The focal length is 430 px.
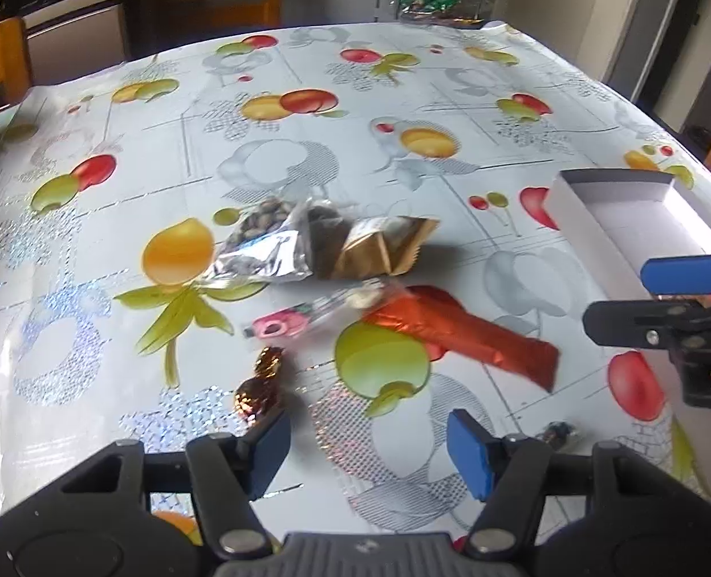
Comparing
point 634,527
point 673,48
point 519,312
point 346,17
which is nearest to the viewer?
point 634,527

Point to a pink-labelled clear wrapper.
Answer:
[280, 326]

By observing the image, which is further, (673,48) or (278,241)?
(673,48)

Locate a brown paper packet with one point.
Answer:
[380, 246]

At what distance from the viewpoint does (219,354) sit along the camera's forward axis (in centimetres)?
23.0

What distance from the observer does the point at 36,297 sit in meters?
0.24

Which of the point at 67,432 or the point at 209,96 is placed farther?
the point at 209,96

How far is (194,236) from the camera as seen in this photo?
0.29 metres

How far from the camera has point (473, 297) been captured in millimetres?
269

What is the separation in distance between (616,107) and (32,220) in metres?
0.70

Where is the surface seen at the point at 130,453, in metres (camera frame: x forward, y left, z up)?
(0.081, 0.051, -0.037)

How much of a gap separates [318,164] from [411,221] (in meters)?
0.12

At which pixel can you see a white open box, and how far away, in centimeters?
(637, 221), 33.8 centimeters

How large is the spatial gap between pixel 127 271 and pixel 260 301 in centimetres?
10.2

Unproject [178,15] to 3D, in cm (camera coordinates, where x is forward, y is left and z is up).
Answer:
(104.2, 55.6, 87.1)

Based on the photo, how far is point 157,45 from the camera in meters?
1.09

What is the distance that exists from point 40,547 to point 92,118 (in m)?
0.50

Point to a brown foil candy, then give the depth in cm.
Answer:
[260, 389], 20.8 cm

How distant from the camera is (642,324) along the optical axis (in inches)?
5.24

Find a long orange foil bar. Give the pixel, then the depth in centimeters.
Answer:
(471,338), 23.5 centimeters

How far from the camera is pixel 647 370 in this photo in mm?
240

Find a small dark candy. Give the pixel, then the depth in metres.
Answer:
(560, 432), 0.197 metres

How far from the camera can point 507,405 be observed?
0.22m
